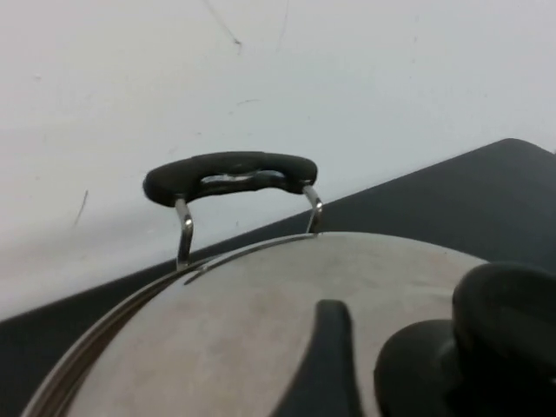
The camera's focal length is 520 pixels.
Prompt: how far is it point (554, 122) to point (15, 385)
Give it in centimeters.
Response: 66.0 centimeters

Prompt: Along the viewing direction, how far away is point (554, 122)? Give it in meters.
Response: 0.670 meters

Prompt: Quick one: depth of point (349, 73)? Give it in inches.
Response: 16.8 inches

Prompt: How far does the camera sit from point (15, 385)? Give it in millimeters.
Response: 297 millimeters

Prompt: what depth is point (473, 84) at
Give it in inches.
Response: 20.9 inches

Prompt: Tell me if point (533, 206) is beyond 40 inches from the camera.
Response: No

